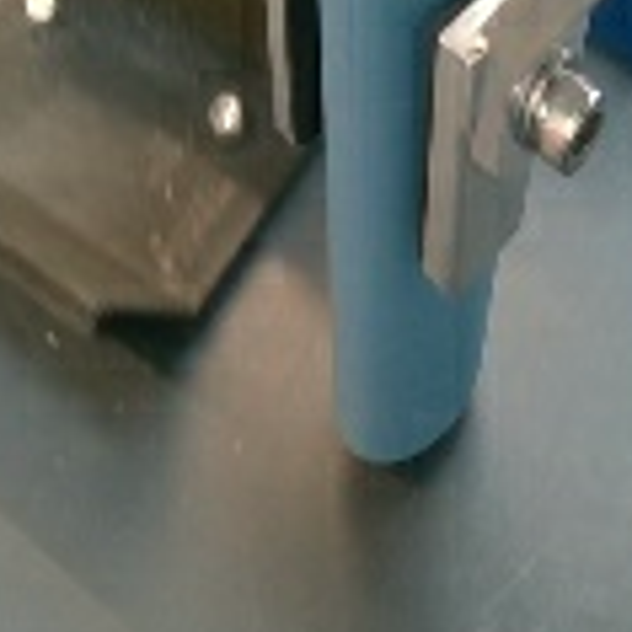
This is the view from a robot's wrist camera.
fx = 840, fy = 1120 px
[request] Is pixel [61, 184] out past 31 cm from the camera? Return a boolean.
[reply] False
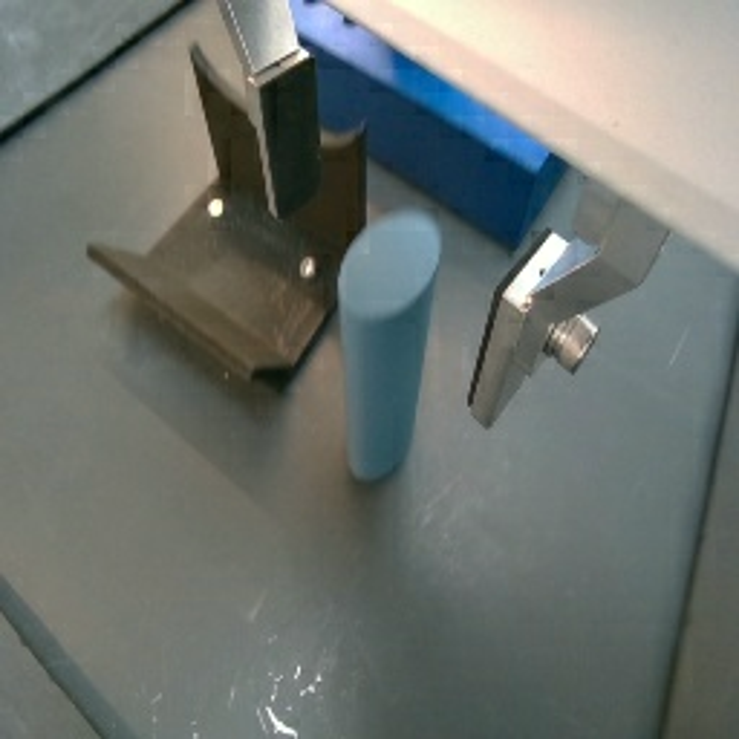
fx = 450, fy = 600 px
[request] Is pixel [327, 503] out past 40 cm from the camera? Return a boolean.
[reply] False
